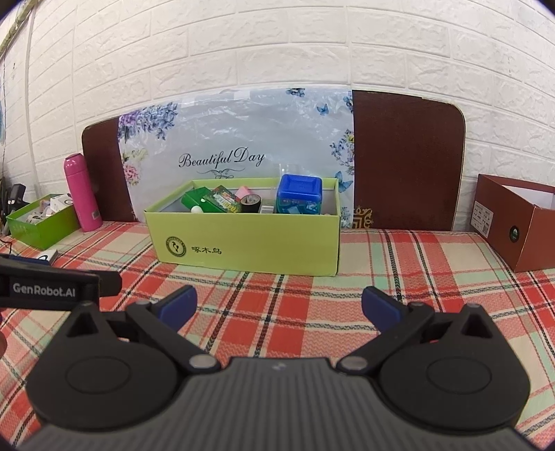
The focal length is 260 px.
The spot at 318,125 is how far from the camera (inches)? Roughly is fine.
The spot at 318,125 has a depth from the camera of 16 in.
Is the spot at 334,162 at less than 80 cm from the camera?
Yes
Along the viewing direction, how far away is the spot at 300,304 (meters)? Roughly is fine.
The spot at 300,304 sits 0.30 m from the camera.
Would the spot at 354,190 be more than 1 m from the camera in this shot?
No
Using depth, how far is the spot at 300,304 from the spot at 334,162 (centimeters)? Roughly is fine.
The segment joining the spot at 300,304 and the spot at 334,162 has a length of 25 cm.
